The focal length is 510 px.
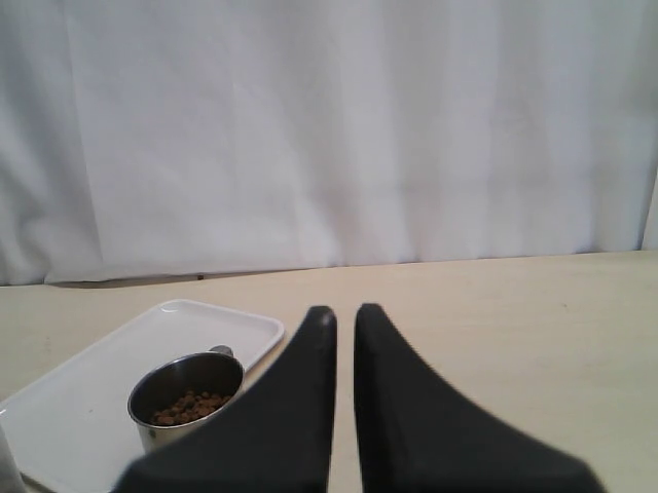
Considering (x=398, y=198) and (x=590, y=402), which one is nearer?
(x=590, y=402)

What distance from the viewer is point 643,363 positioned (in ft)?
1.517

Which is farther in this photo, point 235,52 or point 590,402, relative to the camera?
point 235,52

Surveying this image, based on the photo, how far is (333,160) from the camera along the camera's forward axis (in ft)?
1.991

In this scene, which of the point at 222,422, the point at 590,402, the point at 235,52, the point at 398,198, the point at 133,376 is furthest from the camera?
the point at 398,198

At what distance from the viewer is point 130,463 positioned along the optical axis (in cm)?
38.6

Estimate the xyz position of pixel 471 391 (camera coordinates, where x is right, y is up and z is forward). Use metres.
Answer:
(0.123, -0.140, 0.438)

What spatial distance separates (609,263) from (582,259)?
30 mm

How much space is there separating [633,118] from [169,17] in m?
0.538

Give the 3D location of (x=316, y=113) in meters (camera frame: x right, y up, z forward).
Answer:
(-0.013, 0.132, 0.581)

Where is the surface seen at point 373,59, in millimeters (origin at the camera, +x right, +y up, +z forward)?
(51, 187, 559)

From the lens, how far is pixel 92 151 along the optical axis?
582mm

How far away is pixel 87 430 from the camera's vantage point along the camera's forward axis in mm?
421

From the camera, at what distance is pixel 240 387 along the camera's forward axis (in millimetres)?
384

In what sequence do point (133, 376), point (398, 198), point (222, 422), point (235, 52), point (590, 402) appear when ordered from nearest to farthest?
point (222, 422), point (590, 402), point (133, 376), point (235, 52), point (398, 198)

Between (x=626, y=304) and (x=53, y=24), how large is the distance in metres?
0.674

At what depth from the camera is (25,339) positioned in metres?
0.559

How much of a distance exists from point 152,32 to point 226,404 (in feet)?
1.266

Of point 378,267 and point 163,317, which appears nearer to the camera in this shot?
point 163,317

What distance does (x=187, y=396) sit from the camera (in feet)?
1.314

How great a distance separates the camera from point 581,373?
455 millimetres

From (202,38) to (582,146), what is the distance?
45.7 cm

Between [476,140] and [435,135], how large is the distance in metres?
0.050
